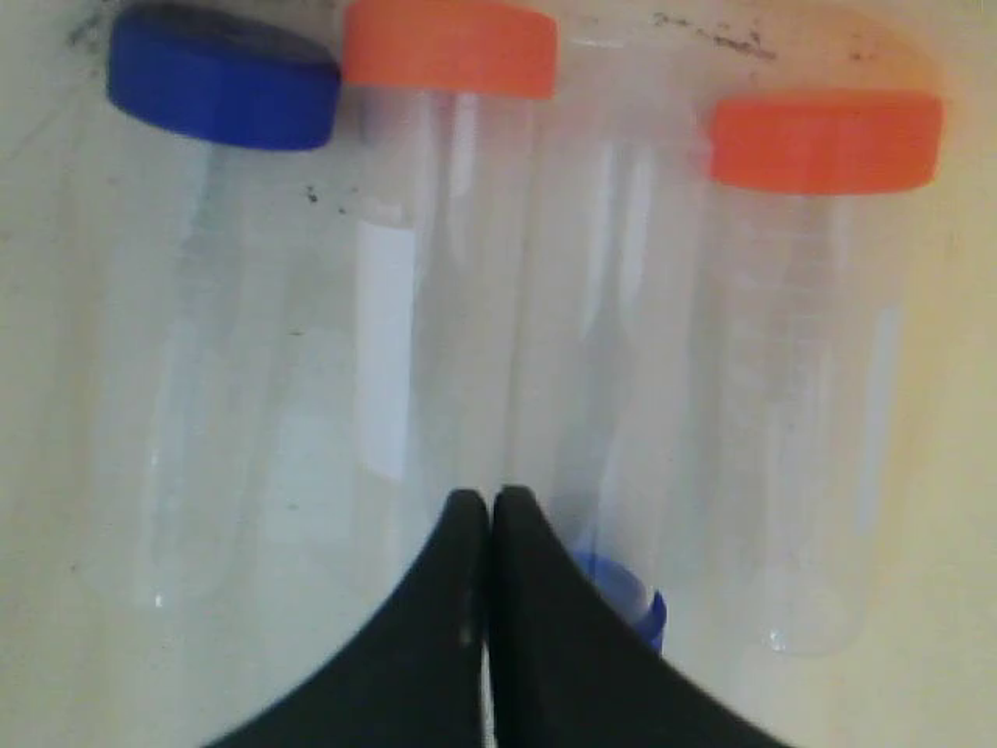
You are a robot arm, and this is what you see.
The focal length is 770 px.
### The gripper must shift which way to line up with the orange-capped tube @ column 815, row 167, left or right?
right

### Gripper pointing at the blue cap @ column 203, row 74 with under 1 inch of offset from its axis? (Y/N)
N

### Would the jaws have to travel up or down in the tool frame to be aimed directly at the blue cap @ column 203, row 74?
up

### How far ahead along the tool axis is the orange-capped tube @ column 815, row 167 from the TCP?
2 centimetres

